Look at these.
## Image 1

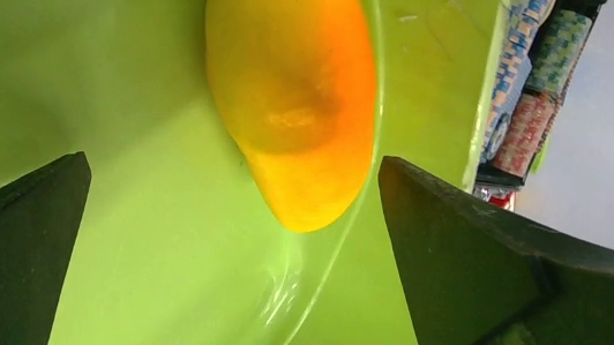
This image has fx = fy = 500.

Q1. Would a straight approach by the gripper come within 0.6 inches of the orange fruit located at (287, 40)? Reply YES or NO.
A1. NO

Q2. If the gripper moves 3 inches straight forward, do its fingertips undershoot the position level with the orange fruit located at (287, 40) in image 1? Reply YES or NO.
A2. NO

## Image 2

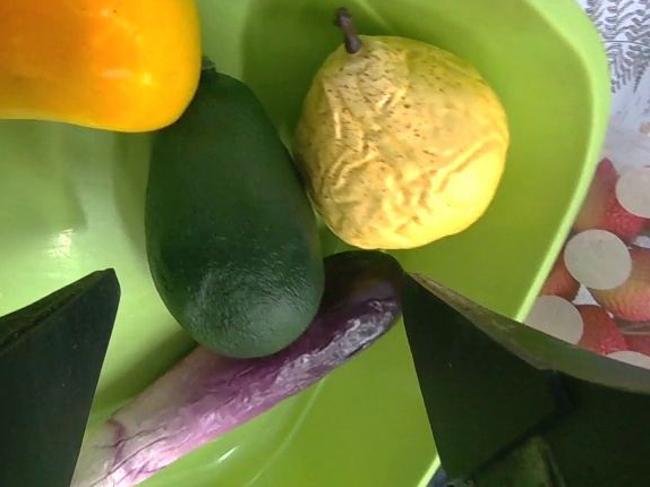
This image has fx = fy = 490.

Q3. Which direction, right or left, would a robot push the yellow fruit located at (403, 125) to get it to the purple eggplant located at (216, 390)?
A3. Left

